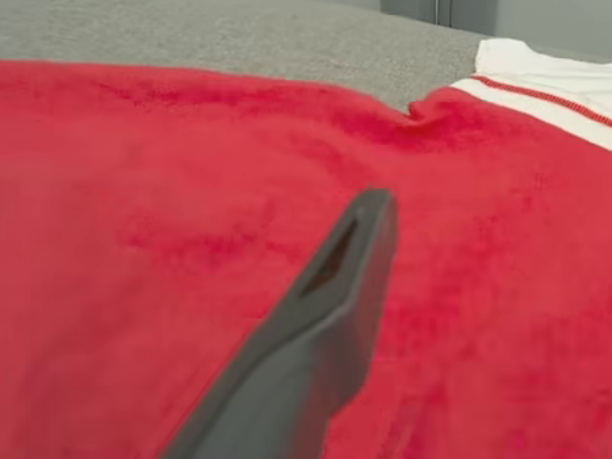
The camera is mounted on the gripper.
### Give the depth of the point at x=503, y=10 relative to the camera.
Roughly 54.7 centimeters

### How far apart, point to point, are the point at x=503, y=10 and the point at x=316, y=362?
Roughly 53.3 centimeters

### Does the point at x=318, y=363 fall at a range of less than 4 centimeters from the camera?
No

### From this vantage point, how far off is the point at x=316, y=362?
Roughly 8.4 centimeters

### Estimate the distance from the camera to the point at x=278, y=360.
Roughly 8.2 centimeters

